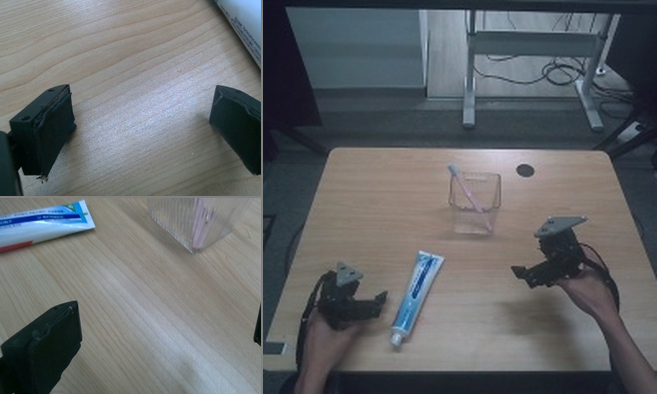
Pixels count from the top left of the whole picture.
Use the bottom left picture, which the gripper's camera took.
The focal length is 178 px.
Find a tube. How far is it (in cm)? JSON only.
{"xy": [31, 224], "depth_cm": 21.0}
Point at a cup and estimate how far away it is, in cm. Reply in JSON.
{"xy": [199, 218], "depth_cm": 18.0}
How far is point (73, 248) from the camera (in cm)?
22.6
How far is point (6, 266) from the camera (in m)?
0.213
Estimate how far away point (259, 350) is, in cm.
17.2
